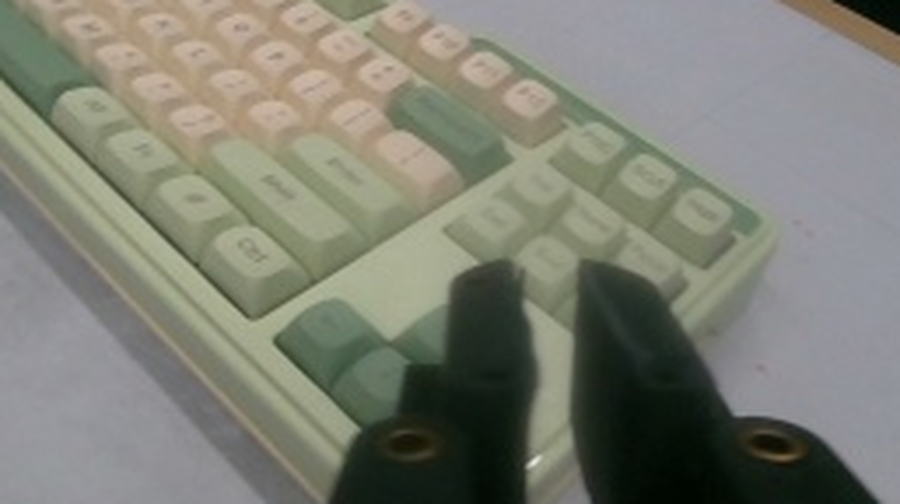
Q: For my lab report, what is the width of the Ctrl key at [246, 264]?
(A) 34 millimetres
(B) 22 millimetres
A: B
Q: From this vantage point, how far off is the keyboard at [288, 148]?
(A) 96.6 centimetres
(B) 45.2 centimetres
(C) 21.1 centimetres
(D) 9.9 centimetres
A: C
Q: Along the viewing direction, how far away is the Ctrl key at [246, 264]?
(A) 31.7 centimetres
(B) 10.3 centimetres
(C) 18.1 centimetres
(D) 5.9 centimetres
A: C
